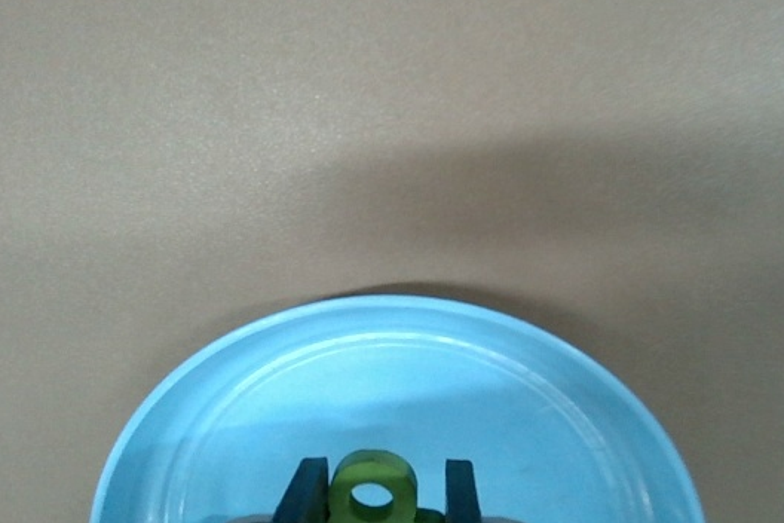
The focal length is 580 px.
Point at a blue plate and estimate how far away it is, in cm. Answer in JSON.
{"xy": [434, 381], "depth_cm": 19.0}
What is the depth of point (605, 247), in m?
0.185
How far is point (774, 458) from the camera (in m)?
0.198
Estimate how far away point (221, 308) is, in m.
0.194
